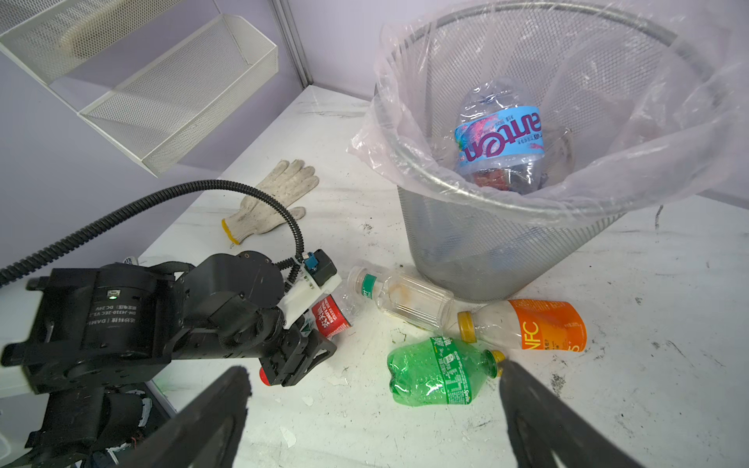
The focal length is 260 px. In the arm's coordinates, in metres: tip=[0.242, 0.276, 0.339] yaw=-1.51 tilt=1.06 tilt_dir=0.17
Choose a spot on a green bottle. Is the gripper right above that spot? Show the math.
Green bottle: at (441, 371)
Spot straight below the gripper: (409, 400)
Gap right in the picture: about 0.042 m
Gap up in the picture: about 0.029 m
Picture right, in the arm's axes = (cos(yaw), sin(yaw)) = (cos(-1.51), sin(-1.51)) = (0.061, -0.998)
Picture up, in the arm's axes = (-sin(yaw), cos(yaw)) = (0.998, 0.061)
Move = gap right * picture right + gap up * picture up = 0.042 * (0.061, -0.998) + 0.029 * (0.998, 0.061) = (0.032, -0.040) m
New position = tip + move = (0.242, 0.276) + (0.032, -0.040) = (0.274, 0.236) m
Length of the move = sqrt(0.032^2 + (-0.040)^2) = 0.051 m
Lined up (within 0.02 m)? 0.051 >= 0.02, so no
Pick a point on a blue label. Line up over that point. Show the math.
Blue label: at (505, 133)
Spot straight below the gripper: (409, 400)
Gap right in the picture: about 0.129 m
Gap up in the picture: about 0.217 m
Picture right, in the arm's axes = (cos(yaw), sin(yaw)) = (cos(-1.51), sin(-1.51)) = (0.061, -0.998)
Picture up, in the arm's axes = (-sin(yaw), cos(yaw)) = (0.998, 0.061)
Move = gap right * picture right + gap up * picture up = 0.129 * (0.061, -0.998) + 0.217 * (0.998, 0.061) = (0.224, -0.116) m
New position = tip + move = (0.242, 0.276) + (0.224, -0.116) = (0.466, 0.160) m
Length of the move = sqrt(0.224^2 + (-0.116)^2) = 0.252 m
Lined up before moving (within 0.02 m)? 0.252 >= 0.02, so no
